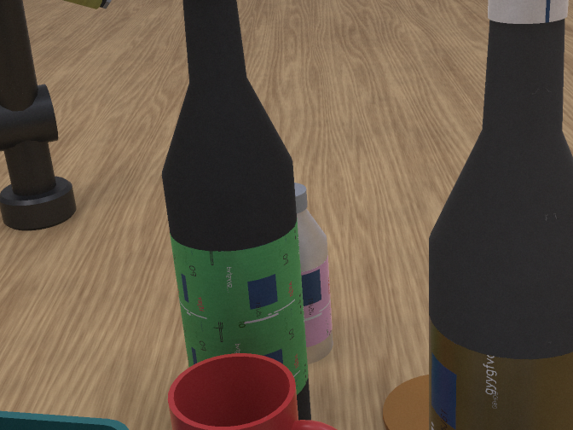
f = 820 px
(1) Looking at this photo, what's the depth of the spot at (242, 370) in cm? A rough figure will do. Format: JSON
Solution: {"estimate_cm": 45}
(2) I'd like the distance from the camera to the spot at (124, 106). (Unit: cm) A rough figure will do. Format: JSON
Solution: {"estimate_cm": 130}
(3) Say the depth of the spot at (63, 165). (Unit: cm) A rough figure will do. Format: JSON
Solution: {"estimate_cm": 106}
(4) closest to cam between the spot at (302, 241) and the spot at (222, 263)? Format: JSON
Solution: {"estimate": "spot at (222, 263)"}
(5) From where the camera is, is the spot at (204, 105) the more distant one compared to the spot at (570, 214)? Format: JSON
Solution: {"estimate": true}
